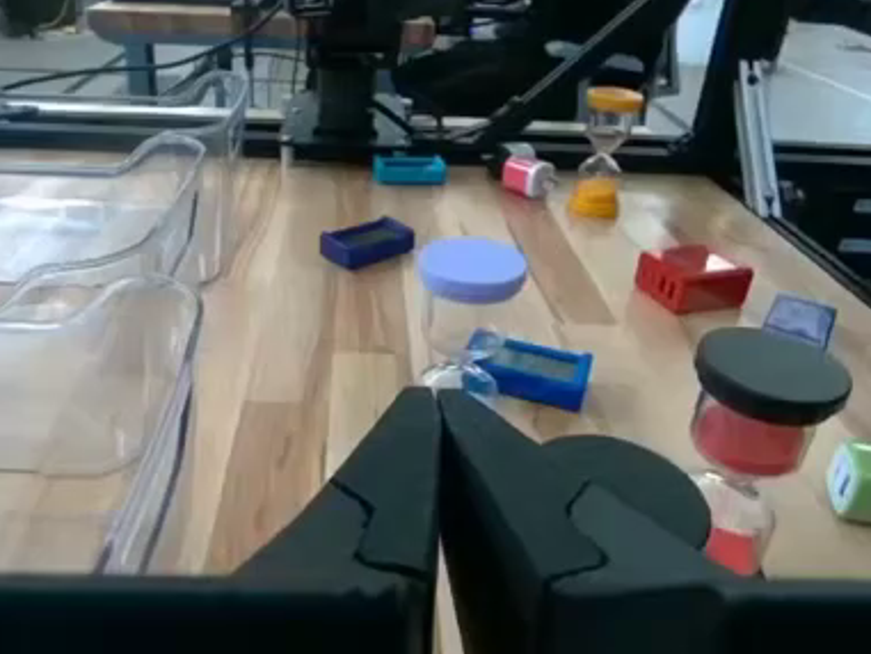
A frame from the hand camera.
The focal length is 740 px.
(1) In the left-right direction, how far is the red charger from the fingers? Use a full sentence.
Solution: The left/right gap between the gripper fingers and the red charger measures 0.182 m right.
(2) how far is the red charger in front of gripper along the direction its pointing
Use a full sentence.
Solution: Only counting the approach direction, the red charger is forward of the fingertip plane by 0.327 m.
